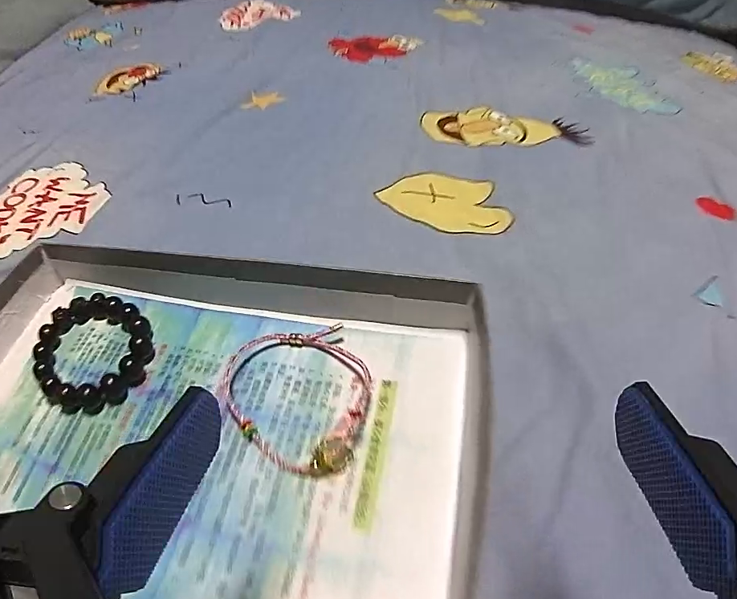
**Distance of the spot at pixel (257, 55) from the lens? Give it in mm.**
605 mm

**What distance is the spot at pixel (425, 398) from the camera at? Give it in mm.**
230 mm

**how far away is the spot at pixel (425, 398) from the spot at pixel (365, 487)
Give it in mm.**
53 mm

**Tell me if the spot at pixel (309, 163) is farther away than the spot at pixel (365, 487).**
yes

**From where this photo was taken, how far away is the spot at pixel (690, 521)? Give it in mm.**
68 mm

